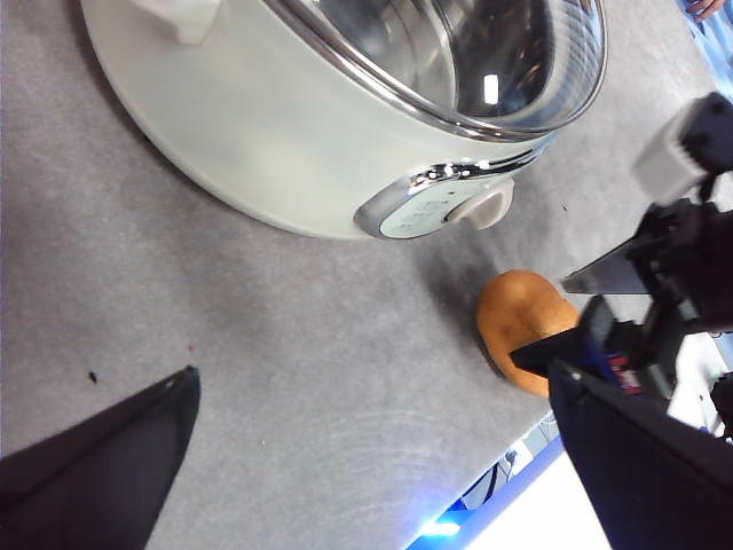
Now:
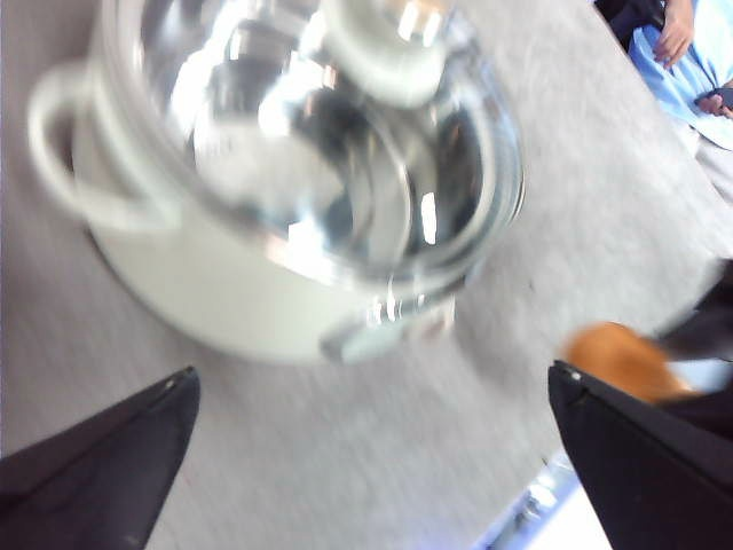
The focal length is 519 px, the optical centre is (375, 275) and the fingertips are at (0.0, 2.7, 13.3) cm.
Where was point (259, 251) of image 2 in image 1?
[313, 44]
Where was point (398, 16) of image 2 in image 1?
out of view
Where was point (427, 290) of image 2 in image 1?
[492, 155]
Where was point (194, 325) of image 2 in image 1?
[215, 185]
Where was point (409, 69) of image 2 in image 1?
out of view
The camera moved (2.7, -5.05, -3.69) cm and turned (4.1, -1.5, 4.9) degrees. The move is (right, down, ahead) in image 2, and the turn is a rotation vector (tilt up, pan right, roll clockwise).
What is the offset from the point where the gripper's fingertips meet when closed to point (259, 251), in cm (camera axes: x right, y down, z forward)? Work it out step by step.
Match in image 1: (313, 44)
Lens distortion: small
Corrected for the turn = (313, 44) rotated by (-4.1, 1.5, -4.9) degrees = (311, 93)
Disparity in y = 93 − 251 = -158 px
Pixels from centre = 93 − 275 = -182 px
Depth = (focal length × move down − pixels from centre × move ahead) / disparity = (519 × (-5.05) − (-182) × (-3.69)) / (-158) = (-2620.95 − 671.58) / (-158) = -3292.53 / (-158) = 20.8 cm
Right of the camera = (x − centre x) × depth / focal length = (259 − 375) × 20.8 / 519 = -4.6 cm
Down from the camera = (y − centre y) × depth / focal length = (251 − 275) × 20.8 / 519 = -1.0 cm
Offset = (right, down, depth) − fingertips = (-4.6, -1.0, 20.8) − (0.0, 2.7, 13.3) = (-4.6, -3.7, 7.5) cm
Would the fingertips close on that exact spot? no
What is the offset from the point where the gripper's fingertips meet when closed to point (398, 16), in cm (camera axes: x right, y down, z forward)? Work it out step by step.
Match in image 1: out of view, so can't triangulate
Depth ≈ 22.6 cm
Right of the camera = (x − centre x) × depth / focal length = (398 − 375) × 22.6 / 519 = 1.0 cm
Down from the camera = (y − centre y) × depth / focal length = (16 − 275) × 22.6 / 519 = -11.3 cm
Offset = (right, down, depth) − fingertips = (1.0, -11.3, 22.6) − (0.0, 2.7, 13.3) = (1.0, -14.0, 9.3) cm
Would the fingertips close on that exact spot? no
